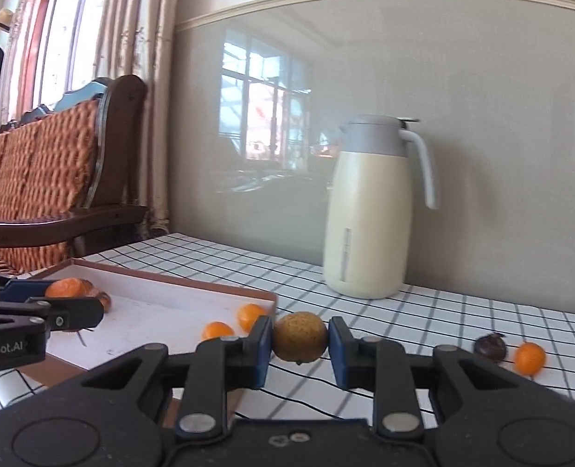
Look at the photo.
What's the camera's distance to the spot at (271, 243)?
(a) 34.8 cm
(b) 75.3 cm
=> (b) 75.3 cm
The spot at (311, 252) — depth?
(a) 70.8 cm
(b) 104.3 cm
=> (a) 70.8 cm
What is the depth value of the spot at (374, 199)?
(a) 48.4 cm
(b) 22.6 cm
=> (a) 48.4 cm
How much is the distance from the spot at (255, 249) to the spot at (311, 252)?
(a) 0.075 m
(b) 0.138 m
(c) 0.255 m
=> (b) 0.138 m
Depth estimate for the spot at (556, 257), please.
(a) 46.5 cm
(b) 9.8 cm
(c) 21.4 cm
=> (a) 46.5 cm
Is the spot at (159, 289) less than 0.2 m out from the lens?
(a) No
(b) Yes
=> (a) No
